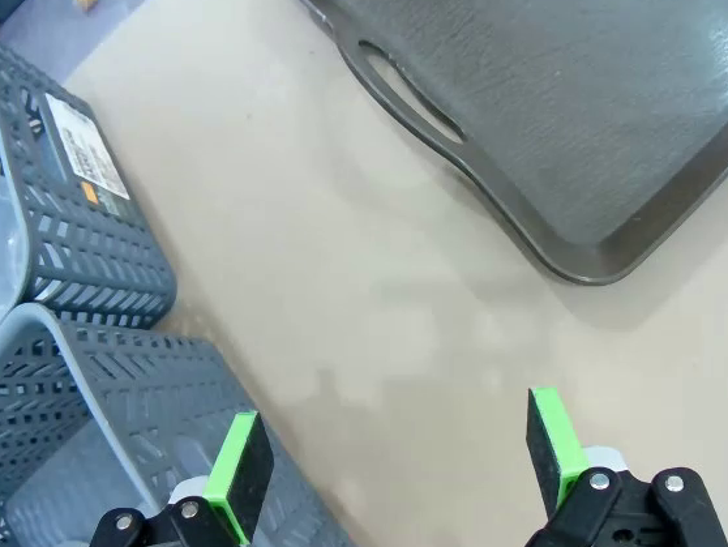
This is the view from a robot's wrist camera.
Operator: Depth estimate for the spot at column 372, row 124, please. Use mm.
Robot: 262 mm, roughly.
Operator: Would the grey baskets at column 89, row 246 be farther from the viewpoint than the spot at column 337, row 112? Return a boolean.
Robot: false
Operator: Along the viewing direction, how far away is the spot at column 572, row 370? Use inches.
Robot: Depth: 8.9 in.
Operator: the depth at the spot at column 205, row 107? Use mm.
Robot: Looks like 288 mm.
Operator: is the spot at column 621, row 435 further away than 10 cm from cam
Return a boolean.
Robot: true
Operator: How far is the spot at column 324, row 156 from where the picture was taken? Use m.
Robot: The depth is 0.266 m.
